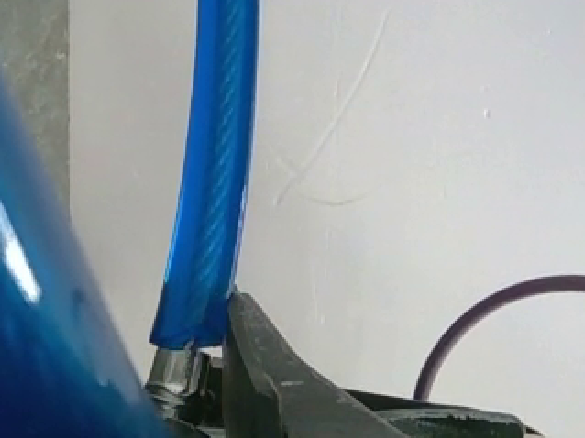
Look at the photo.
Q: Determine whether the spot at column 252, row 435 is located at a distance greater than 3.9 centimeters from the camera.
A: yes
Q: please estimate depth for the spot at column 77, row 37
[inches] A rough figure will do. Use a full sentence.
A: From the lens, the spot at column 77, row 37 is about 28 inches away.
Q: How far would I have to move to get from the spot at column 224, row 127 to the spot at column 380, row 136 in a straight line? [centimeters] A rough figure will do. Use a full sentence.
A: The actual distance between the spot at column 224, row 127 and the spot at column 380, row 136 is close to 60 centimeters.
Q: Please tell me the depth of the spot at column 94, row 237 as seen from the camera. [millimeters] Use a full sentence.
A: The estimated depth of the spot at column 94, row 237 from the camera is 756 millimeters.
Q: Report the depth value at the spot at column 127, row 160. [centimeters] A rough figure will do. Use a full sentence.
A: From where the picture was taken, the spot at column 127, row 160 is about 74 centimeters away.
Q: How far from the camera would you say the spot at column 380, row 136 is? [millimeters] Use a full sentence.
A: The z-distance from the camera to the spot at column 380, row 136 is 739 millimeters.
